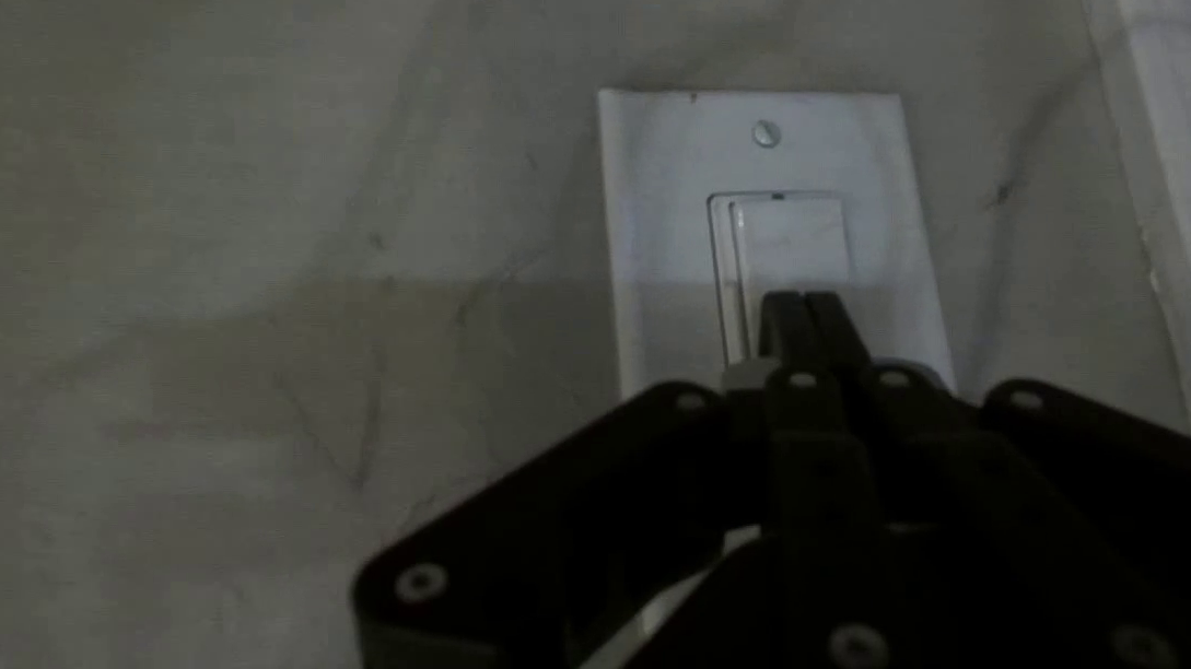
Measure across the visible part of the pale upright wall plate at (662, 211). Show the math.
True size ≈ 7.9 cm
Opposite edges: (608, 244), (925, 231)
Apparent size = √((925 - 608)² + (244 - 231)²) = 317 px
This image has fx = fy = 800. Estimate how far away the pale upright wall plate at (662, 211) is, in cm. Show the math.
Distance = focal length × true size / apparent size = 800 × 7.9 / 317 = 19.9 cm
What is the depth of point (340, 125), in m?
0.18
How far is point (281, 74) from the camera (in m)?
0.18
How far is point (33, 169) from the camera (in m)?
0.16
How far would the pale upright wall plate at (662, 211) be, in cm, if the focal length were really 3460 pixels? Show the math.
Distance = focal length × true size / apparent size = 3460 × 7.9 / 317 = 86.2 cm
